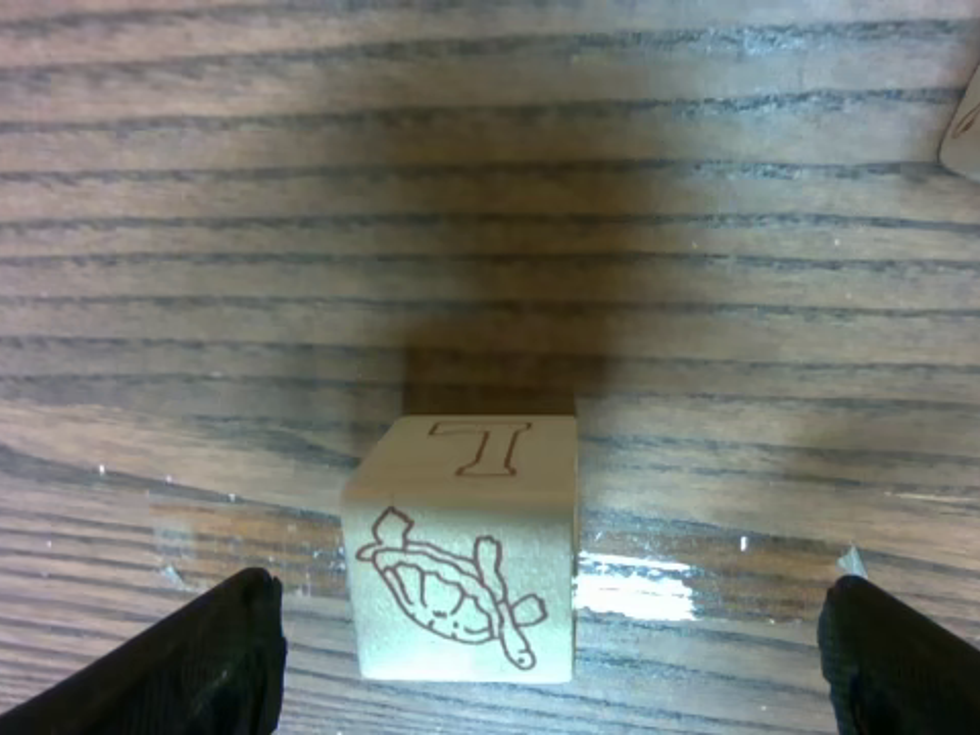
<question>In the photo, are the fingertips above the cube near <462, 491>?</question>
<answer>No.</answer>
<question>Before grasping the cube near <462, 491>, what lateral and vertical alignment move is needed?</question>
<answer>0.5 inches left, then 1.0 inches up.</answer>
